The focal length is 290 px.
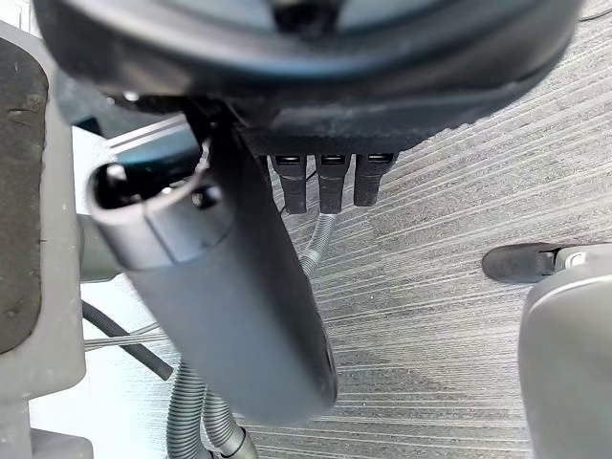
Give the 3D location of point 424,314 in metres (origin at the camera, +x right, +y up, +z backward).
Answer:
(0.244, -0.172, -0.611)

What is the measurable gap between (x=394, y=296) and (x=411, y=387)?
194 mm

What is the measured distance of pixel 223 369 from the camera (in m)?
0.065

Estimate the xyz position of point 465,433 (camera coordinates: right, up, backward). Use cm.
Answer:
(30.7, -39.4, -56.1)

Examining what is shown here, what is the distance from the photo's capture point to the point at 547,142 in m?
0.503

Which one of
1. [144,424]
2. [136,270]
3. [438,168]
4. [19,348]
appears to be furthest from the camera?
[144,424]

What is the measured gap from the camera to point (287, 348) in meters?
0.066

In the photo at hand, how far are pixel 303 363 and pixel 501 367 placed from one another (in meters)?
0.624

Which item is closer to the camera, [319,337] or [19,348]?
[319,337]

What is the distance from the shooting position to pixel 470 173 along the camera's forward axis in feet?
1.868

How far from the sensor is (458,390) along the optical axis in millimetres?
570

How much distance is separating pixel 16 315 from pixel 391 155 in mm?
230

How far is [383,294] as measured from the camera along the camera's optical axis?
0.661m

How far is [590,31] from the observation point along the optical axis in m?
0.471

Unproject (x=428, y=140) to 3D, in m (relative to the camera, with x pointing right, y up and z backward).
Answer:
(0.256, 0.198, -0.615)

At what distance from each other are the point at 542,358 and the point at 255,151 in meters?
0.190

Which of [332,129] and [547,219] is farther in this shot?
[547,219]

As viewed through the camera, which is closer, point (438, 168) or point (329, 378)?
point (329, 378)

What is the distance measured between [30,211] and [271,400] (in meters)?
0.219

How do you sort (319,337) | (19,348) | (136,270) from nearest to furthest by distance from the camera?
1. (136,270)
2. (319,337)
3. (19,348)

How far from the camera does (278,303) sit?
63mm

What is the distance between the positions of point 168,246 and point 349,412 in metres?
0.789

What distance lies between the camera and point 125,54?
41mm
